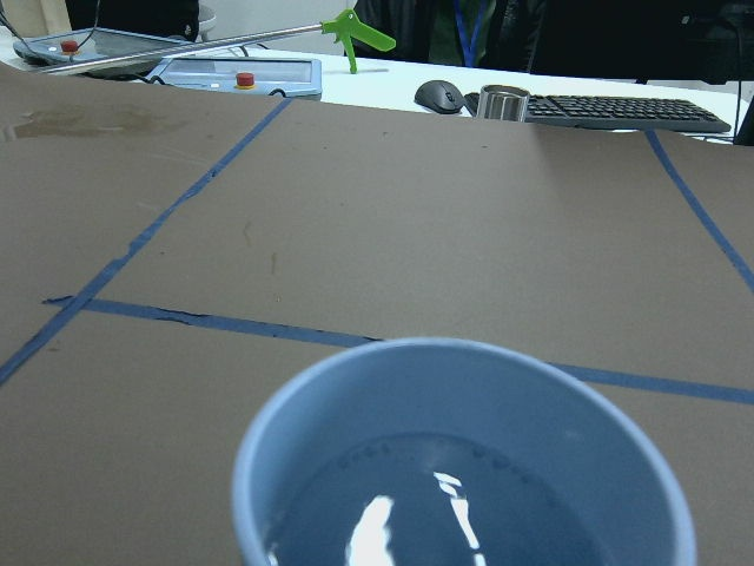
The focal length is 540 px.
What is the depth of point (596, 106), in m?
0.958
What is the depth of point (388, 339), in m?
0.292
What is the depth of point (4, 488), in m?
0.206
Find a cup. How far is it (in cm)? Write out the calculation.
Location: (501, 103)
Edges: (478, 99), (527, 106)
Span in pixels = sqrt((527 - 478)**2 + (106 - 99)**2) = 49 px
True span ~ 5.7 cm
Distance from the camera = focal length * true span / span in pixels = 540 * 5.7 / 49 = 62.8 cm
